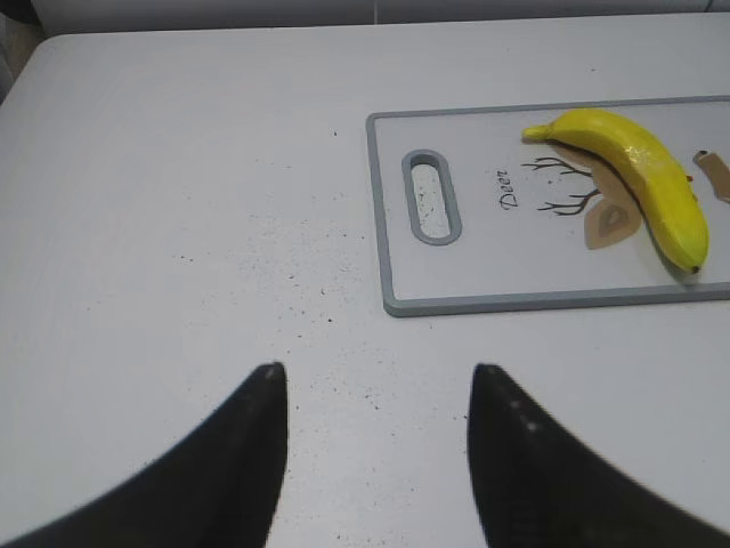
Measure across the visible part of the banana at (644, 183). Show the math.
Real size: about 15.5 cm
Edge pixels: (563, 115), (707, 236)
Size in the image = sqrt((707 - 563)^2 + (236 - 115)^2) = 188 px
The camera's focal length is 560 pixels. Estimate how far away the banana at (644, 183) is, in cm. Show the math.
Depth = focal length * real size / size in the image = 560 * 15.5 / 188 = 46.2 cm
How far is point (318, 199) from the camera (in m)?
0.463
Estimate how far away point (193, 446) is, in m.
0.084
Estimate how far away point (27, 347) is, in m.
0.378
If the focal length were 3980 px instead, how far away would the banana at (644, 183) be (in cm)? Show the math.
Depth = focal length * real size / size in the image = 3980 * 15.5 / 188 = 328.1 cm
